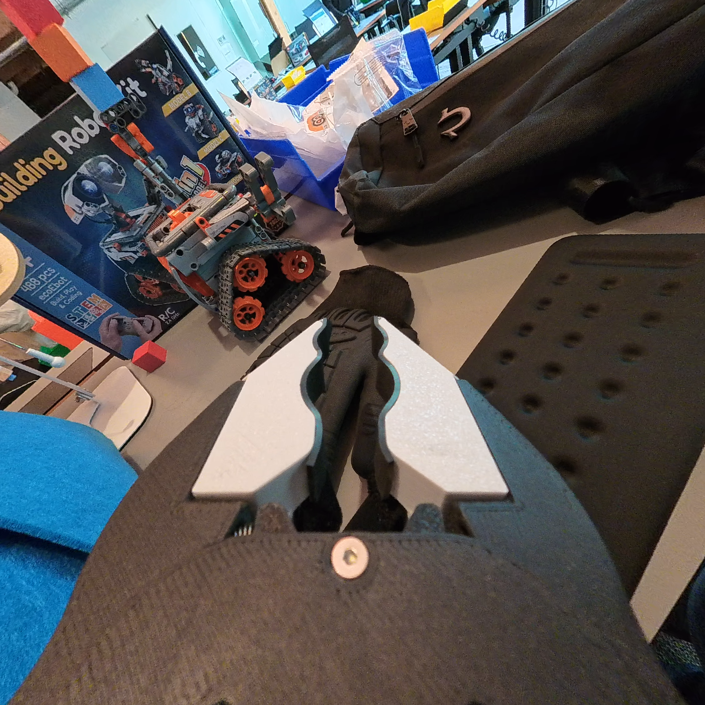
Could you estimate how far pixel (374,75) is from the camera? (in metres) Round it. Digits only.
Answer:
0.33
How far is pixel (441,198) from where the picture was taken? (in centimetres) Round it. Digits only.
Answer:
23
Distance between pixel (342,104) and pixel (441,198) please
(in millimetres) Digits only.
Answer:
208
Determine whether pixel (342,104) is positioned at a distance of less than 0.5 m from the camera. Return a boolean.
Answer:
True
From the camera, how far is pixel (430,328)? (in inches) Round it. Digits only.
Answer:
9
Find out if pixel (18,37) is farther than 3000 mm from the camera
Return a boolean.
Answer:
True
